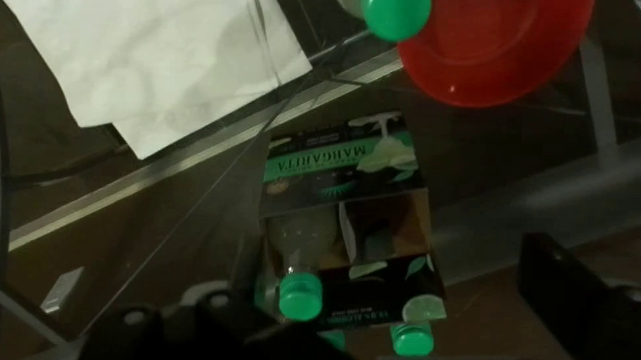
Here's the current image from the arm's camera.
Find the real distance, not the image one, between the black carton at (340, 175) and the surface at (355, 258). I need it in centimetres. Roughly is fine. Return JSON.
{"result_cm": 6}
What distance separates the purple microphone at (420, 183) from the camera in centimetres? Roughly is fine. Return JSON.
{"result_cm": null}
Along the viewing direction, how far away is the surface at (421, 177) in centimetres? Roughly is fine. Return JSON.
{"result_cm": 30}
